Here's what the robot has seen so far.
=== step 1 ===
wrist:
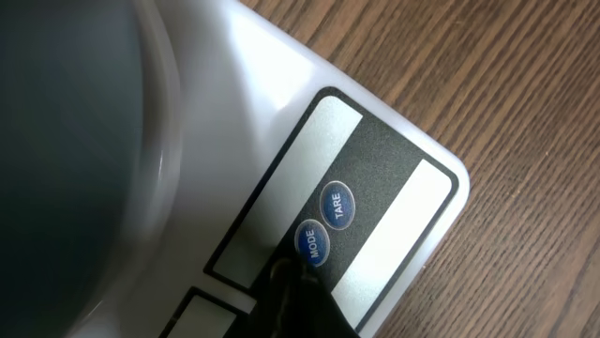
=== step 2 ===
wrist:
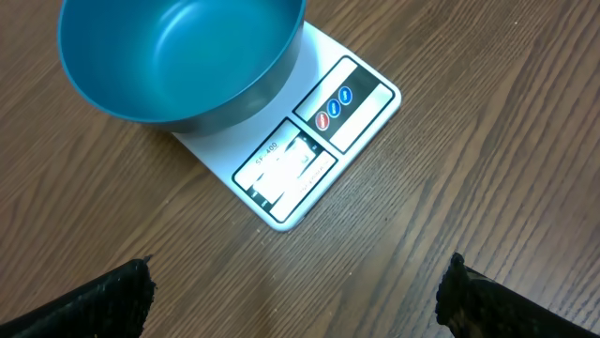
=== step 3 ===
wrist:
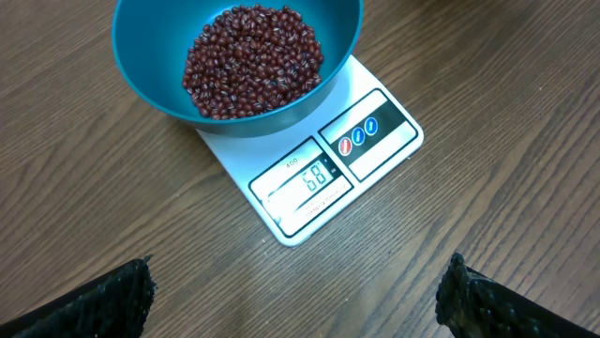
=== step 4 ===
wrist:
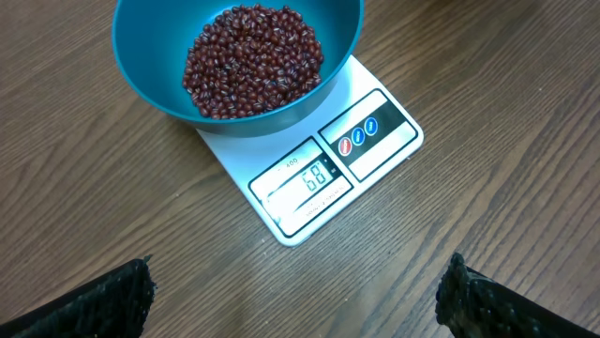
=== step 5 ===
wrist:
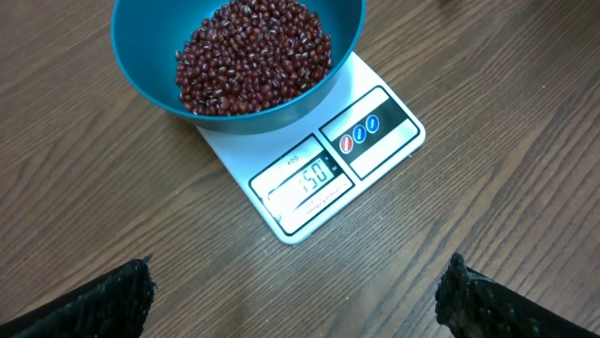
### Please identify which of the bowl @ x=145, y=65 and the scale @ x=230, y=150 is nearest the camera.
I'd say the bowl.

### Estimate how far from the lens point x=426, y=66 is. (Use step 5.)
29.0 cm or so.

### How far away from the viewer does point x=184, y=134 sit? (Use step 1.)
Depth: 8.9 cm.

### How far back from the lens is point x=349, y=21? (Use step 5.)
The depth is 21.5 cm.

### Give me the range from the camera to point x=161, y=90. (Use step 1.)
8.7 cm, roughly.

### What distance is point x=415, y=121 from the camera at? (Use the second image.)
Looks like 25.6 cm.

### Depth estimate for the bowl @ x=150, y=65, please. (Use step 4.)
Estimated at 22.4 cm.

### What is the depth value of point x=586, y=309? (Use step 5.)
About 22.1 cm from the camera.

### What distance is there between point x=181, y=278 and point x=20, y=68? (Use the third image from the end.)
Approximately 29.6 cm.

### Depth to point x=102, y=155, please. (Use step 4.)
28.6 cm or so.

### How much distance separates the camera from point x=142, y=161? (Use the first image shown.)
Approximately 8.8 cm.

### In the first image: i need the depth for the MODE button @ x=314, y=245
Estimated at 9.7 cm.

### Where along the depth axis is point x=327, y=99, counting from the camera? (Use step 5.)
Somewhere near 26.1 cm.

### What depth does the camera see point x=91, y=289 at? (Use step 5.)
About 7.2 cm from the camera.

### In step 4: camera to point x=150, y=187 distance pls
27.3 cm, roughly.

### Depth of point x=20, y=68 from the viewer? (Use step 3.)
Looks like 32.6 cm.

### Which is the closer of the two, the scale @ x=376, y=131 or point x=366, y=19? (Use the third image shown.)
The scale @ x=376, y=131, I think.

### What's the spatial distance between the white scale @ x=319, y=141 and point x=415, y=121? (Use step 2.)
Roughly 8.5 cm in a straight line.

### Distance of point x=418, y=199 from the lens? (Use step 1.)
Approximately 9.8 cm.

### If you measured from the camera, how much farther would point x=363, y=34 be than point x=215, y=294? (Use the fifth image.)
Roughly 6.7 cm.

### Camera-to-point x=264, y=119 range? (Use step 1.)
Close to 9.0 cm.

